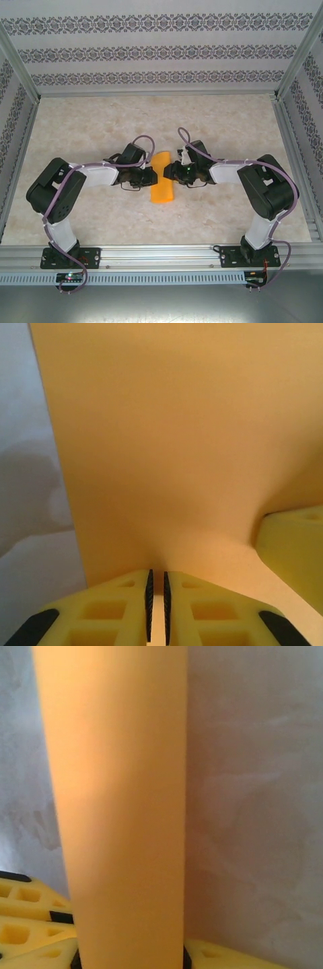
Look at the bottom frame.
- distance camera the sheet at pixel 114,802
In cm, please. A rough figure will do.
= 6
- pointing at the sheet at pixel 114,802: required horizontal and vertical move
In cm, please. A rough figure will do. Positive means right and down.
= [0, -5]
